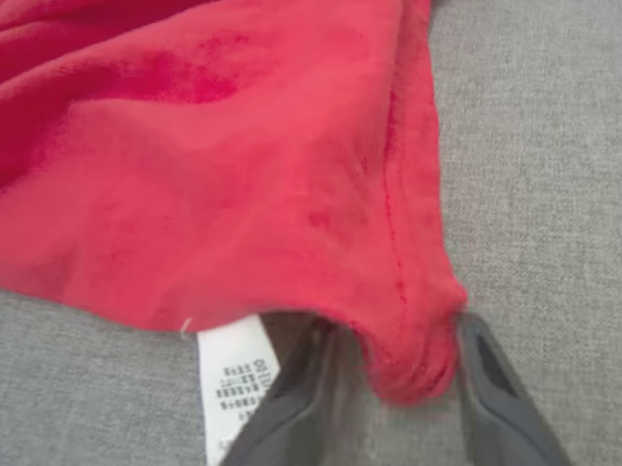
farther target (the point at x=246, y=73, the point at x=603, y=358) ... point at x=246, y=73
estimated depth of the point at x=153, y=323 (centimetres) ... 14
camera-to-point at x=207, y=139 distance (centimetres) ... 16
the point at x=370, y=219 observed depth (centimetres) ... 13
